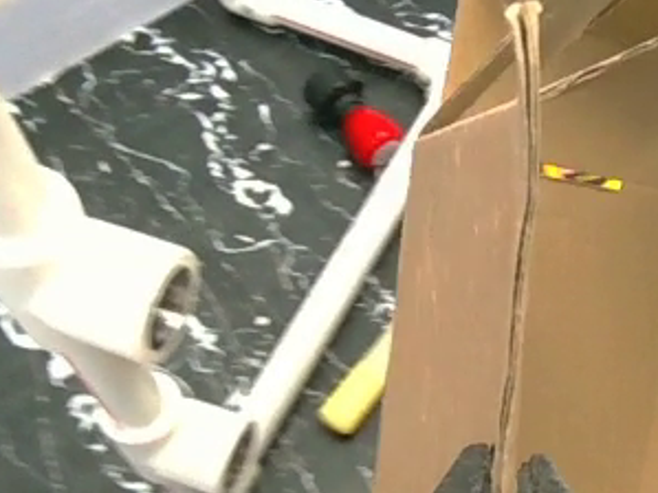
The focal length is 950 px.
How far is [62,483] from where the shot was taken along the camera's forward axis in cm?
58.8

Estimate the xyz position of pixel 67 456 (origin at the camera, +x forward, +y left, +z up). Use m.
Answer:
(0.596, 0.152, -0.126)

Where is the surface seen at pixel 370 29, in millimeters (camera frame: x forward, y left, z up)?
(736, -35, 160)

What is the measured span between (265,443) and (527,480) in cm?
46.9

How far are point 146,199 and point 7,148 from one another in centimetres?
43.2

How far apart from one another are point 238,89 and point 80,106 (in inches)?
4.37

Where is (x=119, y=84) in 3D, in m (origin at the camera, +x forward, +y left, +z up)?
(0.751, 0.146, 0.115)

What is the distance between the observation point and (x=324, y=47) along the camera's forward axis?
76.5 centimetres

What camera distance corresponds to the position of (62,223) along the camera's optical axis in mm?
295

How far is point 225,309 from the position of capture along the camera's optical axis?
645 millimetres

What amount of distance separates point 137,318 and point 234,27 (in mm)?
517

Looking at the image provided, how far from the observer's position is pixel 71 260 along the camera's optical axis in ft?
0.976

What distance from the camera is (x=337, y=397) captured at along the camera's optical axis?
588 millimetres

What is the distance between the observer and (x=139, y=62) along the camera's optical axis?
0.762 meters

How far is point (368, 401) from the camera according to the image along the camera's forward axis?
1.923ft

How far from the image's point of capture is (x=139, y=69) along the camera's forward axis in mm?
758
